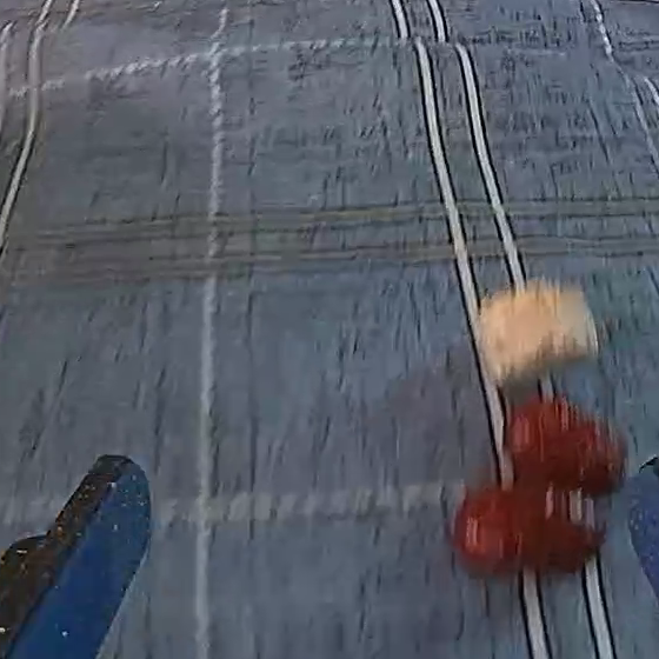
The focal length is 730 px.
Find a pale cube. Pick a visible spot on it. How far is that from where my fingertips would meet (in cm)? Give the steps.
Where the fingertips would meet: at (390, 456), depth ~ 13.1 cm
Pale cube: at (537, 332), depth ~ 16.5 cm
Ahead = object depth - fingertip depth = 16.5 - 13.1 = 3.4 cm
Right of the fingertips ~ 3.4 cm
Down from the fingertips ~ -2.0 cm
Distance = sqrt(ahead**2 + right**2 + down**2) = sqrt(3.4**2 + 3.4**2 + (-2.0)**2) = 5.2 cm
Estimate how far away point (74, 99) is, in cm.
23.7
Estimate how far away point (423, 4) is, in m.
0.287
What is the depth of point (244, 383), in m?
0.177
